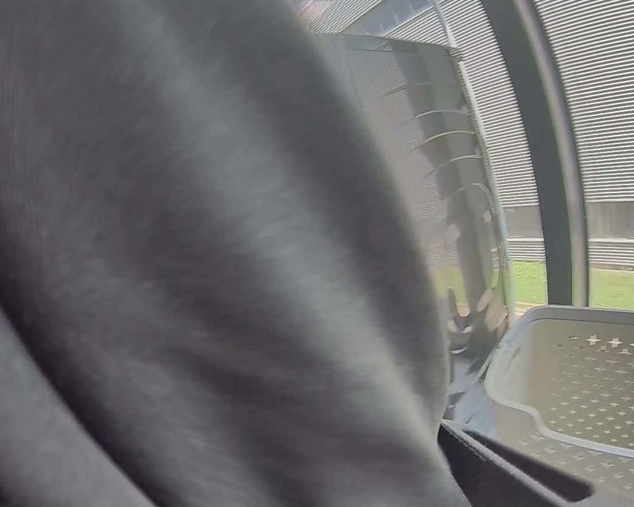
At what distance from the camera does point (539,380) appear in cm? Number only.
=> 52
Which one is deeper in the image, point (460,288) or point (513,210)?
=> point (513,210)
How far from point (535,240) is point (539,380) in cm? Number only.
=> 29
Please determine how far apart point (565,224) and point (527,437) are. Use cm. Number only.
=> 41
